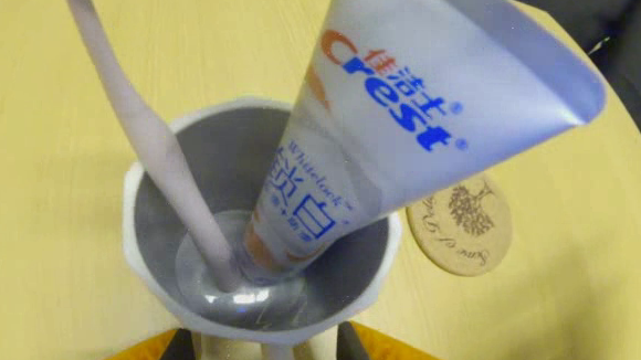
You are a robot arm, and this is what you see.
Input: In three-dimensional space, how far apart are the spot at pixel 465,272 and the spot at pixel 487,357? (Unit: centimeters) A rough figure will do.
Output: approximately 8 centimeters
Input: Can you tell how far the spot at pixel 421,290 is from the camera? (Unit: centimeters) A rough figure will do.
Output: approximately 23 centimeters
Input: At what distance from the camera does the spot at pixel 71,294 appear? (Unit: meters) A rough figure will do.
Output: approximately 0.16 meters
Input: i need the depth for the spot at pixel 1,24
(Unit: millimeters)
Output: approximately 235 millimeters
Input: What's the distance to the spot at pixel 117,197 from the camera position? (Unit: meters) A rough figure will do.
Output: approximately 0.20 meters
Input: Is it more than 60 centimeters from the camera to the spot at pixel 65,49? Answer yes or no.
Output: no
